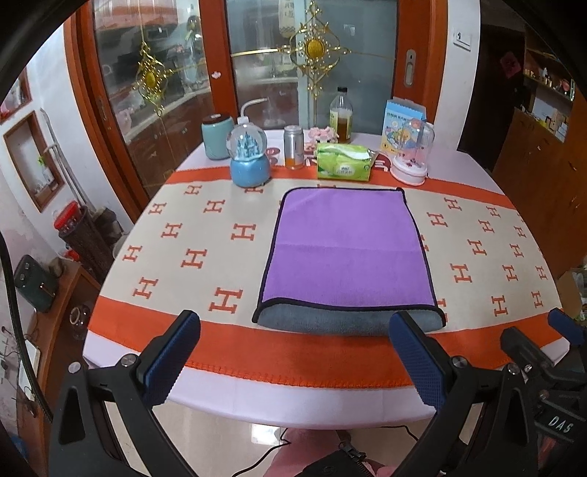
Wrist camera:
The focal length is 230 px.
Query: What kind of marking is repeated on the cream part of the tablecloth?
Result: Small orange-brown geometric motifs
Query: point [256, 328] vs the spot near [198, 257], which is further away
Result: the spot near [198, 257]
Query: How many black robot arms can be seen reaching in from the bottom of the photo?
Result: There are two black robot arms.
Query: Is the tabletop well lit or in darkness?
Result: The tabletop is brightly and evenly lit.
